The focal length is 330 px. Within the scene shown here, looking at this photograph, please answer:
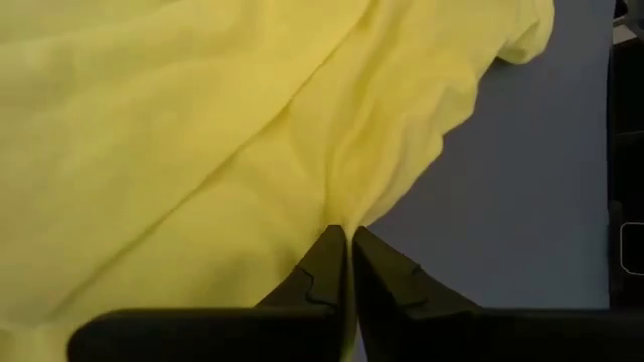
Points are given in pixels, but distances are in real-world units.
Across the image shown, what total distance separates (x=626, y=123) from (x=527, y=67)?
140 millimetres

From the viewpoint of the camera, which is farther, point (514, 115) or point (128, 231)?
point (514, 115)

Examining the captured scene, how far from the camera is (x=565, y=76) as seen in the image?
10.47 inches

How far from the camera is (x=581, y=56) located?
0.279 metres

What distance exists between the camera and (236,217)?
0.397 ft

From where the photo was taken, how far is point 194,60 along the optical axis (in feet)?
0.413

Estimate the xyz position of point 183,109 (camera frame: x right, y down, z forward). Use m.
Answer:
(-0.053, -0.029, 0.123)

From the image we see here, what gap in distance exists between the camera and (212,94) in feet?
0.416

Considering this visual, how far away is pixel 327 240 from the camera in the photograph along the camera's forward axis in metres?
0.090

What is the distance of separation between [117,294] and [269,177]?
66 mm

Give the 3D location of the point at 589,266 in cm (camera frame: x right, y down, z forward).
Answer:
(22.1, 6.9, 26.9)

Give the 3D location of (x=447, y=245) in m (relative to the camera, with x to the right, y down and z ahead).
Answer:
(0.074, 0.037, 0.196)

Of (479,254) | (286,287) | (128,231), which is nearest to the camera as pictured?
(286,287)

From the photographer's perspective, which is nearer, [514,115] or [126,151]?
[126,151]

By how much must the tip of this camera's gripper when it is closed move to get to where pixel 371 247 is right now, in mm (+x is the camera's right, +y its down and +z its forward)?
(2, -2, -24)

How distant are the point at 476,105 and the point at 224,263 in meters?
0.185

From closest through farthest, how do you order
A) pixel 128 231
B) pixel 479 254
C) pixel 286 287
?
pixel 286 287 < pixel 128 231 < pixel 479 254

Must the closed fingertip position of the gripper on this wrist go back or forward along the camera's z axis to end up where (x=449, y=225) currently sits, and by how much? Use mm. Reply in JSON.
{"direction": "forward", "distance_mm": 87}

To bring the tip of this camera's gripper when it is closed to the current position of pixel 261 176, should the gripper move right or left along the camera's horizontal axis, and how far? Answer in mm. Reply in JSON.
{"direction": "left", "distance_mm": 35}

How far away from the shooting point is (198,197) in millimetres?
120

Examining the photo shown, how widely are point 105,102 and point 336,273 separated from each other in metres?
0.103

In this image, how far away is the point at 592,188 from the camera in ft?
0.914

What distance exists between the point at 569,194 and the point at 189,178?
0.286m

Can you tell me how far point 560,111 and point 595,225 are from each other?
10.4 cm

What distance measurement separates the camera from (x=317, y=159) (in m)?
0.128

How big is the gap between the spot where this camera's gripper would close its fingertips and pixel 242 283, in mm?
44
